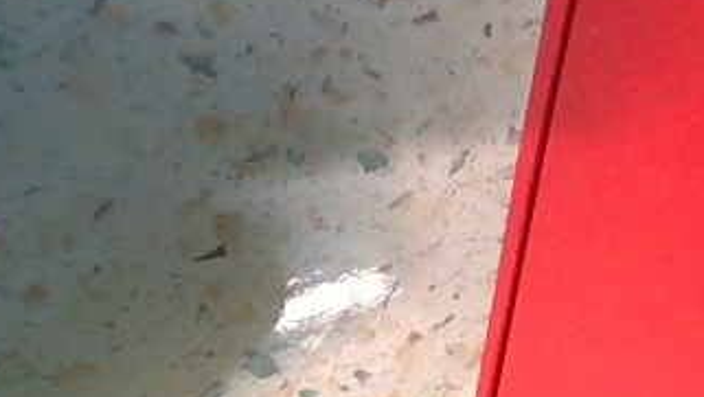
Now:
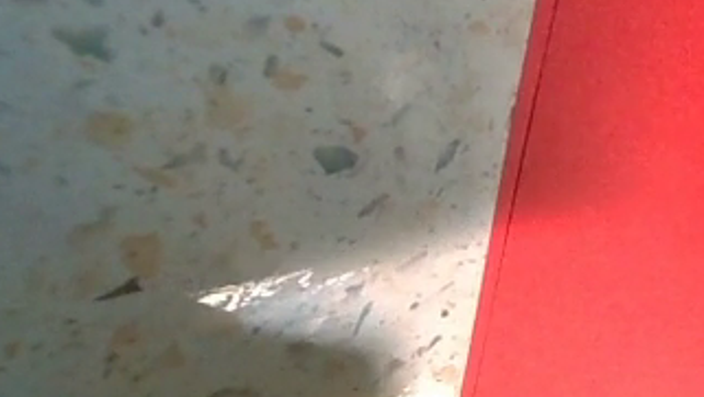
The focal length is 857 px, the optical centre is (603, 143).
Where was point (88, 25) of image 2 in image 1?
[202, 51]
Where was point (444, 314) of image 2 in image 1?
[455, 297]
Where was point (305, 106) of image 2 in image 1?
[351, 117]
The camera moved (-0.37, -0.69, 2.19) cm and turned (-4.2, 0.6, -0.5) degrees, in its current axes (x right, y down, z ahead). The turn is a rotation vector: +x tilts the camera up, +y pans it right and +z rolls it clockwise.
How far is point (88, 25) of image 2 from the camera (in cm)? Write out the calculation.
In image 1: (202, 51)
Lens distortion: small
With the camera's turn undone = (202, 51) rotated by (4.2, -0.6, 0.5) degrees = (188, -17)
Disparity in x = 188 - 88 = 100 px
Pixels from centre = 188 - 603 = -415 px
Depth = (focal length · move right - pixels from centre · move ahead) / disparity = (857 · (-0.37) - (-415) · 2.19) / 100 = (-317.09 - (-908.85)) / 100 = 591.76 / 100 = 5.9 cm
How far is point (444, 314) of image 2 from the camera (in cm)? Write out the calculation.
In image 1: (455, 297)
Lens distortion: small
With the camera's turn undone = (455, 297) rotated by (4.2, -0.6, 0.5) degrees = (446, 232)
Disparity in y = 232 - 314 = -82 px
Pixels from centre = 232 - 143 = 89 px
Depth = (focal length · move down - pixels from centre · move ahead) / disparity = (857 · (-0.69) - 89 · 2.19) / (-82) = (-591.33 - 194.91) / (-82) = -786.24 / (-82) = 9.6 cm
